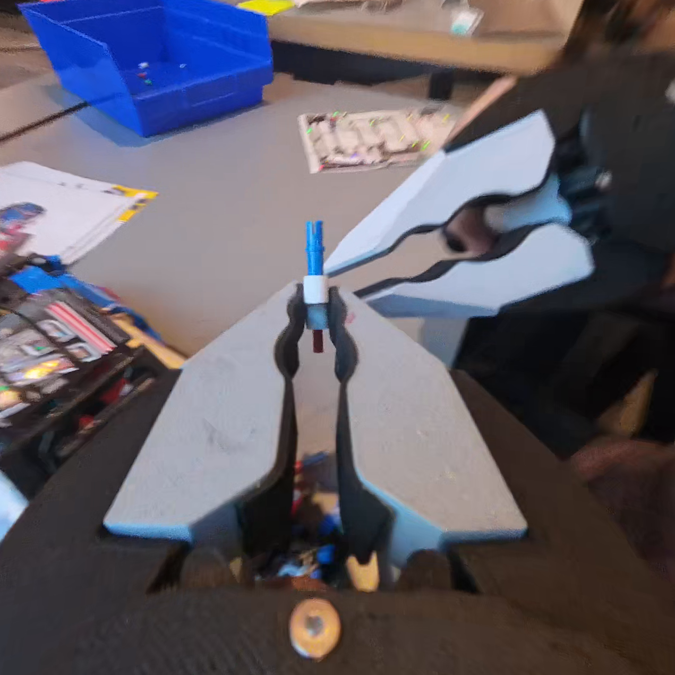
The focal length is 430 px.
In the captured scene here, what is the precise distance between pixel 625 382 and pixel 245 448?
2.927 ft

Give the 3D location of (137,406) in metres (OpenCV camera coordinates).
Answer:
(-0.040, 0.014, 0.084)

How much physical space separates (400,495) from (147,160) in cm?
51.8

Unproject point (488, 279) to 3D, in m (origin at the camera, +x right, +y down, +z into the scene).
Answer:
(0.057, -0.022, 0.165)

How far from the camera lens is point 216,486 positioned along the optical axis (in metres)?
0.07

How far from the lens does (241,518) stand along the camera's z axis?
2.67 inches

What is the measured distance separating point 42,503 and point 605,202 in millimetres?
193

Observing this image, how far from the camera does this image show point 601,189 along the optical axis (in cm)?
16.4

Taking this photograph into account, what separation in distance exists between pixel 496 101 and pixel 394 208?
0.05m

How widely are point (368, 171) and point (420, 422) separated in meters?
0.43

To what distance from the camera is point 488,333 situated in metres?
0.85

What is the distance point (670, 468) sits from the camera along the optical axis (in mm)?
235

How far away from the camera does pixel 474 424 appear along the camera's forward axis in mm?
83

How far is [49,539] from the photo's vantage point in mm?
61

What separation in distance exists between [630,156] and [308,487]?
20.2 centimetres

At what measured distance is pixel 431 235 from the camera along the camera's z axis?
1.261 feet

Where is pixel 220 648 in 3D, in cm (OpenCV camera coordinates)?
(-1.3, 3.5, 4.8)

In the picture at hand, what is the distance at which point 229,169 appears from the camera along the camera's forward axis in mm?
464
